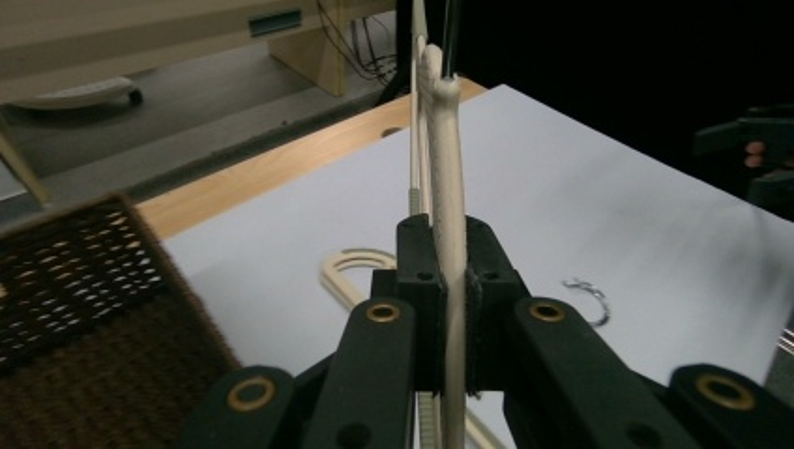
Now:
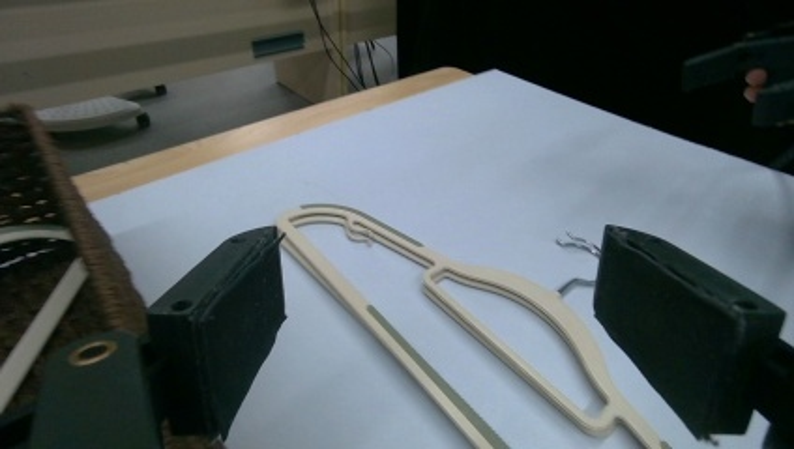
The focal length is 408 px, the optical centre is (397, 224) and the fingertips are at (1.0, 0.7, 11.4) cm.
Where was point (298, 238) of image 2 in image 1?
[342, 282]
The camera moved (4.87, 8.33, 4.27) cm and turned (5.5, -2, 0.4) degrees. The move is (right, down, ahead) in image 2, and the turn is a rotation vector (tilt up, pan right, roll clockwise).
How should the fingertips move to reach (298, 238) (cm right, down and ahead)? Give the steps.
In image 1: (342, 282)
Lens distortion: small
Without the rotation = (342, 282) rotated by (-5.5, 2, -0.4) degrees = (356, 323)
Parallax in y = 323 − 238 = 85 px
Pixels from centre = 323 − 224 = 99 px
Depth = (focal length × move down − pixels from centre × move ahead) / parallax = (408 × 8.33 − 99 × 4.27) / 85 = (3398.64 − 422.73) / 85 = 2975.91 / 85 = 35.0 cm
Right of the camera = (x − centre x) × depth / focal length = (298 − 397) × 35.0 / 408 = -8.5 cm
Down from the camera = (y − centre y) × depth / focal length = (238 − 224) × 35.0 / 408 = 1.2 cm
From the fingertips = (right, down, depth) − fingertips = (-8.5, 1.2, 35.0) − (1.0, 0.7, 11.4) = (-9.5, 0.5, 23.6) cm
If I closed now, would that point be between the fingertips? no
